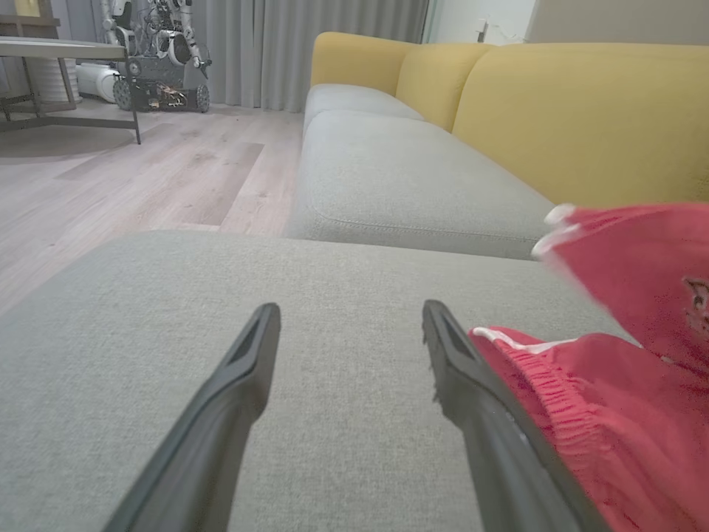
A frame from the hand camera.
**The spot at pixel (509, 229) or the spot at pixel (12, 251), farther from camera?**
spot at pixel (12, 251)

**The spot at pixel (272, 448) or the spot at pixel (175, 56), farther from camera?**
spot at pixel (175, 56)

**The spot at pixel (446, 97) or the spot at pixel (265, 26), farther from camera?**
spot at pixel (265, 26)

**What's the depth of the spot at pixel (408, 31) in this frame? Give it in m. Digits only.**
3.27

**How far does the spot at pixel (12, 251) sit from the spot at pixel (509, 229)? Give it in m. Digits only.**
1.24

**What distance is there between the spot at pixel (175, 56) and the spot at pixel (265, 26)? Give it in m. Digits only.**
0.84

